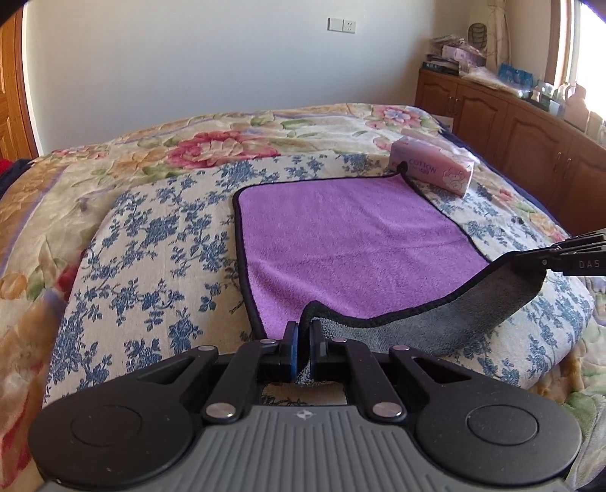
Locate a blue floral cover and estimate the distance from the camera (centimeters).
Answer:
(152, 257), 29.1 centimeters

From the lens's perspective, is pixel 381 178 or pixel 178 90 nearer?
pixel 381 178

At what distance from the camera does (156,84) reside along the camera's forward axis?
1.173m

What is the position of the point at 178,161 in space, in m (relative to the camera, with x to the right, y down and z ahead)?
(-0.286, -0.228, 0.562)

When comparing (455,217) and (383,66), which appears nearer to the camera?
(455,217)

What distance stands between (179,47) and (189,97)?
0.323 m

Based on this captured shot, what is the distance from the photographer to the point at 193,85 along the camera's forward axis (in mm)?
1253

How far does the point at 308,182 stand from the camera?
0.429 meters

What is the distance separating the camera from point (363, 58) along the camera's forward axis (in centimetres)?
137.6

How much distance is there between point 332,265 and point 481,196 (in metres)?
0.377

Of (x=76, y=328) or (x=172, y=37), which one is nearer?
(x=76, y=328)

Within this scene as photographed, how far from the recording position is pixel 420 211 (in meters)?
0.378

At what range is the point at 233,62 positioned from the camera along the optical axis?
123.3cm

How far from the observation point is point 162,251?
30.0 centimetres

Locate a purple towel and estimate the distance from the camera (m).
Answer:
(348, 242), 0.313 m

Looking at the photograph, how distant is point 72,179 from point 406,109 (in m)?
1.116

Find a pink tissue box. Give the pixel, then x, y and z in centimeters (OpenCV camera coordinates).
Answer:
(431, 170), at (22.5, -16.3, 44.8)

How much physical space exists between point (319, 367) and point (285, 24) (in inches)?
67.63

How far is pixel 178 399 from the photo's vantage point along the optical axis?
0.199ft

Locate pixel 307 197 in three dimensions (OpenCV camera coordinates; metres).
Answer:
(0.003, -0.091, 0.392)
